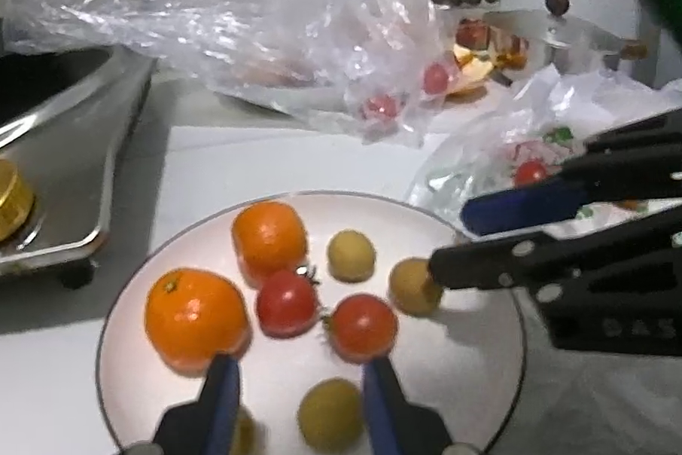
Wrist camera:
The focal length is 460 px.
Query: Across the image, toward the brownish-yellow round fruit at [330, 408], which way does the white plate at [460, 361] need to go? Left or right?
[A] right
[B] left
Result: [B] left
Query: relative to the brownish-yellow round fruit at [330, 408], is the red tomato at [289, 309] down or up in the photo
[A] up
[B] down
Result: [A] up
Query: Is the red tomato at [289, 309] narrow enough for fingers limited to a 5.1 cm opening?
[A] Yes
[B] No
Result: [A] Yes
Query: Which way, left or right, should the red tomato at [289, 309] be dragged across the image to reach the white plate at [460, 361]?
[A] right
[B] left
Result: [A] right
